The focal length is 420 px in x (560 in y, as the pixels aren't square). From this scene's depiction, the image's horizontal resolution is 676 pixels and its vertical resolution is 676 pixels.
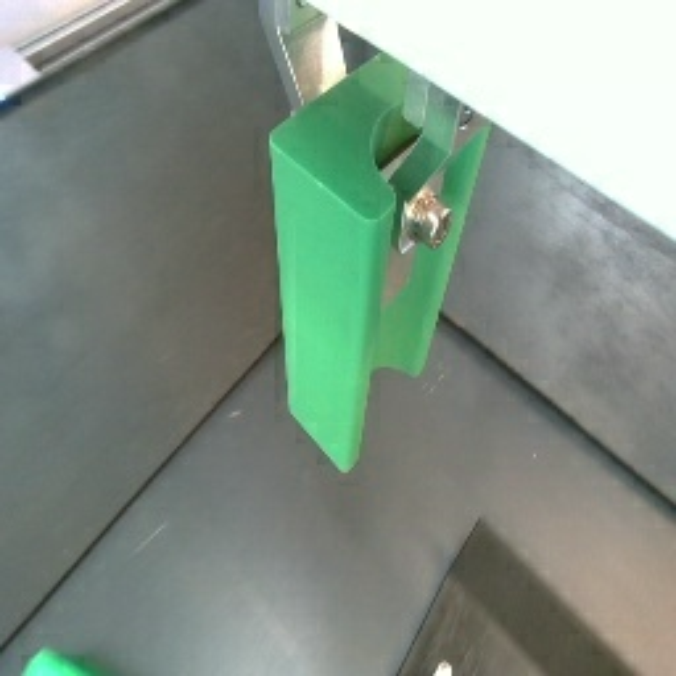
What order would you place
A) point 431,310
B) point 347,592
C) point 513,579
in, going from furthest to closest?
point 347,592 > point 513,579 > point 431,310

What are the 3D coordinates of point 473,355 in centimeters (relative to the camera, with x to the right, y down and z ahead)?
(13.4, 1.0, 38.6)

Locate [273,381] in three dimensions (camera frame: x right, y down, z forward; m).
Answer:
(-0.051, 0.027, 0.372)

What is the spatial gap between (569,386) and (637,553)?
0.104 metres

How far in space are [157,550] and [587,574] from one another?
32.3 cm

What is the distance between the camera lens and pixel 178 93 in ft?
1.057

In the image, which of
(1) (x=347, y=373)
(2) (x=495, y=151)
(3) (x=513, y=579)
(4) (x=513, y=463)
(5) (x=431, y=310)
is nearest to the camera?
(1) (x=347, y=373)

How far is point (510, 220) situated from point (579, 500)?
0.184 metres

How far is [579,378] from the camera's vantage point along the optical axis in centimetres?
34.3

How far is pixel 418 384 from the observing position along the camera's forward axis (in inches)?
14.67

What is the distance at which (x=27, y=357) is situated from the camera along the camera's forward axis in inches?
10.88

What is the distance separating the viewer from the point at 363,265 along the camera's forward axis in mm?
117

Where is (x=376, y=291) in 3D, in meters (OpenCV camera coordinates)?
(0.014, -0.011, 0.125)

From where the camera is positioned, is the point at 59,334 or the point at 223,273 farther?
the point at 223,273

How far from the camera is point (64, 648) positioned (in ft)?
0.925

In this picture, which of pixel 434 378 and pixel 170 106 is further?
pixel 434 378

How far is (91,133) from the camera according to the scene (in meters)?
0.290

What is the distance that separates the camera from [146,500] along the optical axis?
1.069ft

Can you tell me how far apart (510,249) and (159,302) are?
0.981 feet

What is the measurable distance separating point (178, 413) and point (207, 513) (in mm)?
65

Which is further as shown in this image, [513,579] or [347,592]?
[347,592]

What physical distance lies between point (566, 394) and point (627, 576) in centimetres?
10.9

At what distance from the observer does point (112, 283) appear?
30.3 centimetres
